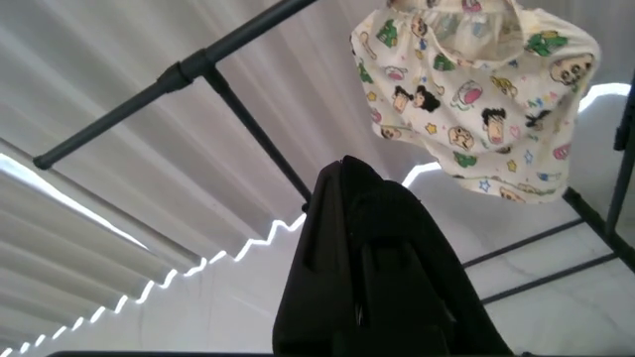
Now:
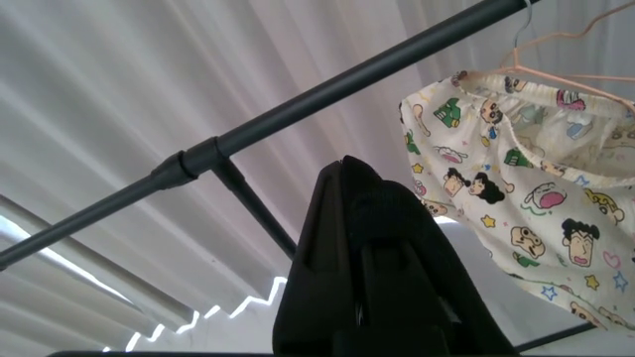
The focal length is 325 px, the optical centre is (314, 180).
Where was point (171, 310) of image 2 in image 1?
[180, 254]
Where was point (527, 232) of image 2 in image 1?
[460, 130]
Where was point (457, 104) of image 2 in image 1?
[393, 24]
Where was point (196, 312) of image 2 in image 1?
[204, 258]
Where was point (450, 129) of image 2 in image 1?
[391, 49]
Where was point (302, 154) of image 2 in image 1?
[289, 101]
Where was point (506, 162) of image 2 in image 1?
[435, 67]
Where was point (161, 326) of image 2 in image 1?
[172, 272]
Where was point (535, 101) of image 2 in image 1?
[448, 10]
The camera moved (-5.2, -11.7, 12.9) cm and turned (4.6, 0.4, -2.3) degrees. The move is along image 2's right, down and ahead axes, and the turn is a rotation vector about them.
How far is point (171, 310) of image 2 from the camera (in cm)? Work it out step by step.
In image 1: (180, 254)
Lens distortion: small
Without the rotation = (180, 254) rotated by (-4.6, -0.4, 2.3) degrees = (171, 277)
Parallax in y = 277 - 310 = -33 px
Pixels from centre = 277 - 180 = 97 px
Depth = (focal length * move down - pixels from centre * move ahead) / parallax = (325 * (-11.7) - 97 * 12.9) / (-33) = (-3802.5 - 1251.3) / (-33) = -5053.8 / (-33) = 153.1 cm
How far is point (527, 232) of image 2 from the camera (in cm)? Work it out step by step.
In image 1: (460, 130)
Lens distortion: small
Without the rotation = (460, 130) rotated by (-4.6, -0.4, 2.3) degrees = (457, 162)
Parallax in x = 457 - 527 = -70 px
Pixels from centre = 457 - 314 = 143 px
Depth = (focal length * move right - pixels from centre * move ahead) / parallax = (325 * (-5.2) - 143 * 12.9) / (-70) = (-1690 - 1844.7) / (-70) = -3534.7 / (-70) = 50.5 cm
